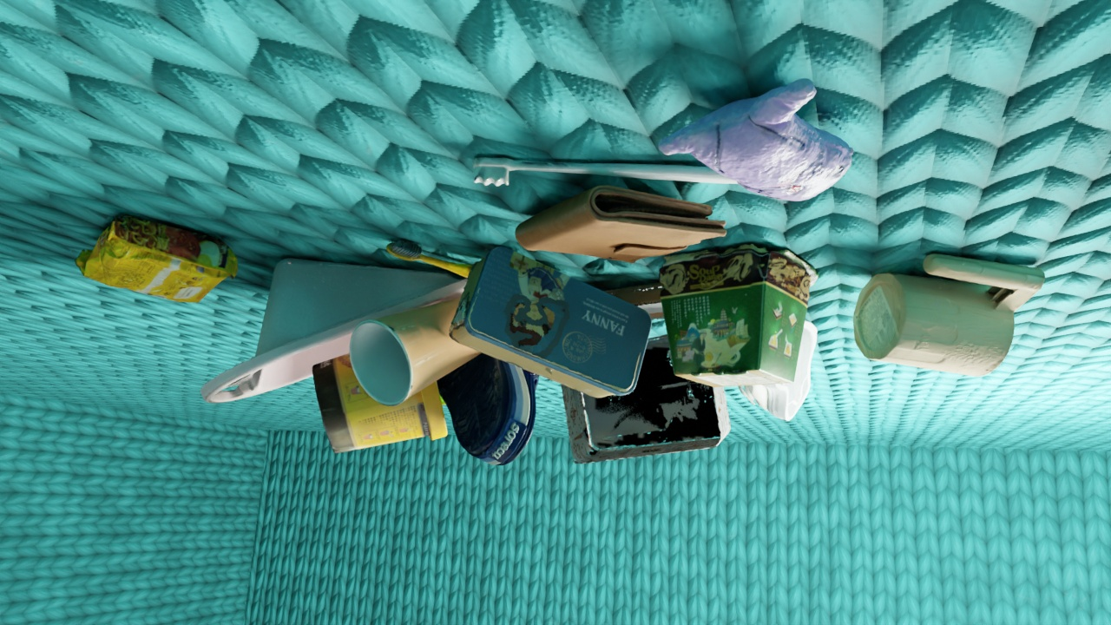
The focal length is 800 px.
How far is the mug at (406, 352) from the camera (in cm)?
73.4
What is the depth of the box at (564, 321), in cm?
72.1
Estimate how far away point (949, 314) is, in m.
0.650
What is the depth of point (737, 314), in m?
0.644
